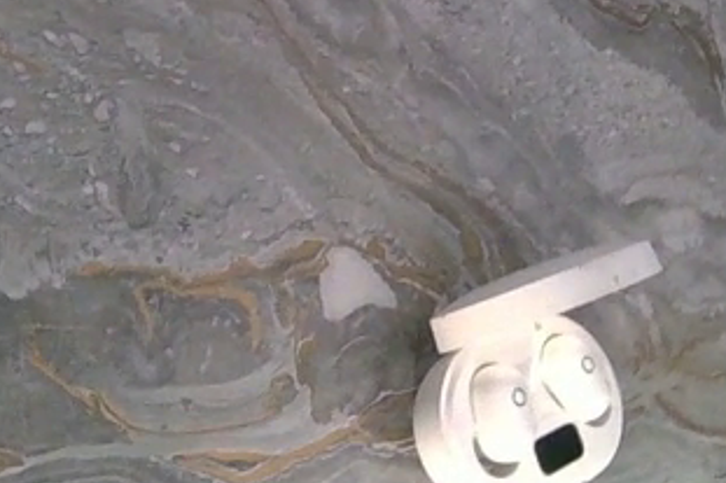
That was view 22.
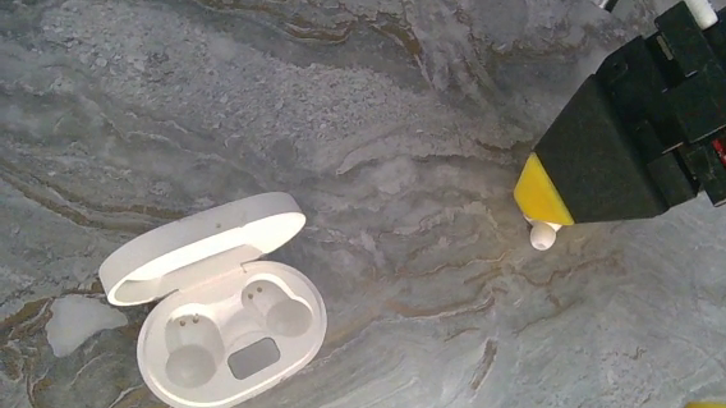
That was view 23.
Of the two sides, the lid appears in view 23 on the left.
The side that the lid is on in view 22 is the right.
